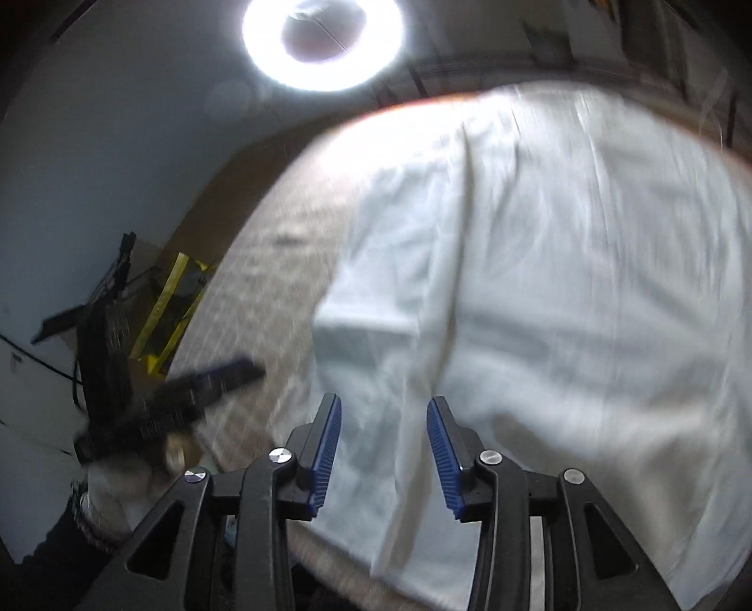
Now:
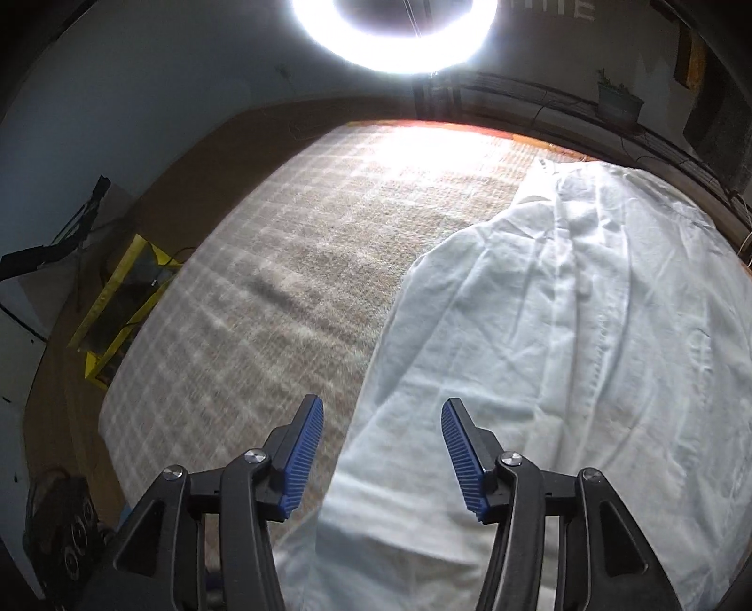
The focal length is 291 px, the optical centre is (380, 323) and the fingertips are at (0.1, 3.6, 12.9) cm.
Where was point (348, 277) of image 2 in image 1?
[332, 215]
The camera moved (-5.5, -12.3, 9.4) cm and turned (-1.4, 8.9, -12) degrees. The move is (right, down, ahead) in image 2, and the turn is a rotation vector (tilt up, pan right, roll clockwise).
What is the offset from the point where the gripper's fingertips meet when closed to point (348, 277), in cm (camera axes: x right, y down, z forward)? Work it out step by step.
Match in image 1: (332, 215)
Lens distortion: too large to triangulate
Estimated depth ≈ 23.6 cm
Right of the camera = (x - centre x) × depth / focal length = (348 - 380) × 23.6 / 291 = -2.6 cm
Down from the camera = (y - centre y) × depth / focal length = (277 - 323) × 23.6 / 291 = -3.7 cm
From the fingertips = (right, down, depth) - fingertips = (-2.6, -3.7, 23.6) - (0.1, 3.6, 12.9) = (-2.7, -7.3, 10.7) cm
Would closing now pinch that exact spot? no
